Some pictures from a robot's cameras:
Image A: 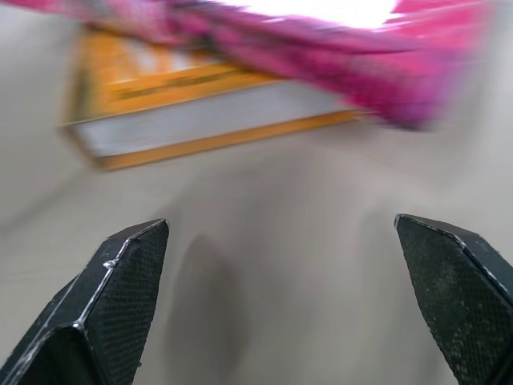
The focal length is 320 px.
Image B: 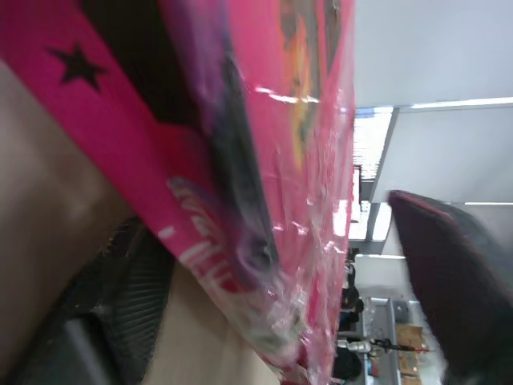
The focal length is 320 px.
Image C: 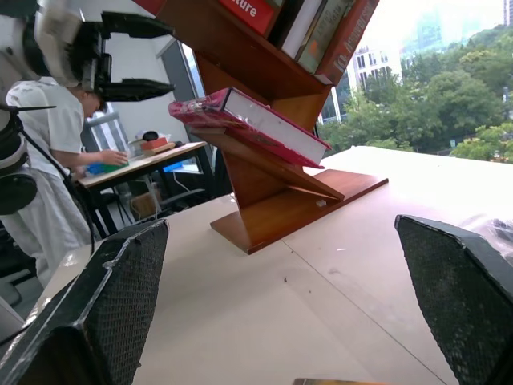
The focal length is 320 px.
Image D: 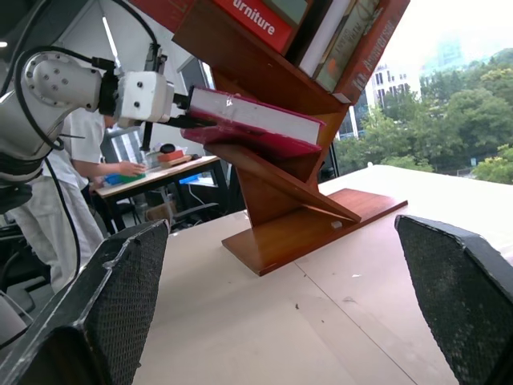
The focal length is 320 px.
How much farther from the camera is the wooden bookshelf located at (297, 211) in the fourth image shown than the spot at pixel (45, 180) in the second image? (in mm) 543 millimeters
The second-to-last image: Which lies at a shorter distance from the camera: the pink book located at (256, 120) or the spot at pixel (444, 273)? the spot at pixel (444, 273)
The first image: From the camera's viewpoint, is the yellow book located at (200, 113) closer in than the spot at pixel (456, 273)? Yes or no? no
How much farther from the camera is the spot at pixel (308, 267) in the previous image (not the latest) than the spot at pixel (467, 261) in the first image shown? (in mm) 308 millimeters
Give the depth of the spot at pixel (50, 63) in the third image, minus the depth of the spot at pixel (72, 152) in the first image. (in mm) 197 millimeters
